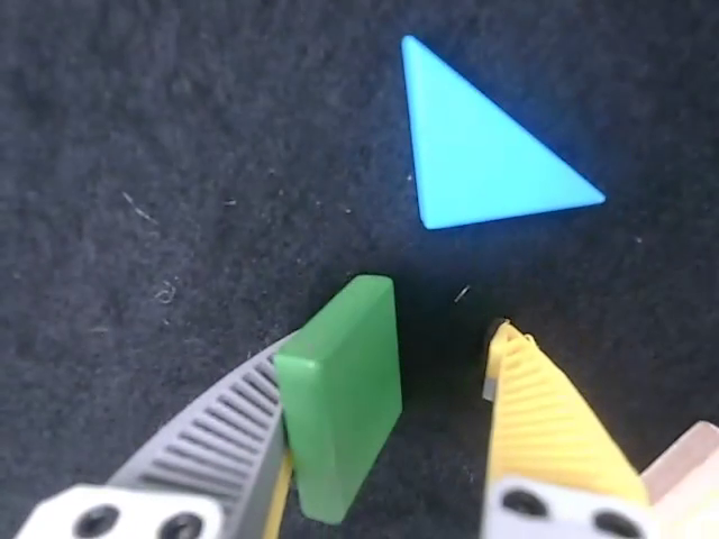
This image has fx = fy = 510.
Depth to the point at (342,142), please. around 99 millimeters
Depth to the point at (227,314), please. around 112 millimeters
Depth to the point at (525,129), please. around 98 millimeters
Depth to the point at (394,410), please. around 116 millimeters
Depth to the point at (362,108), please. around 96 millimeters
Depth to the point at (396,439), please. around 127 millimeters
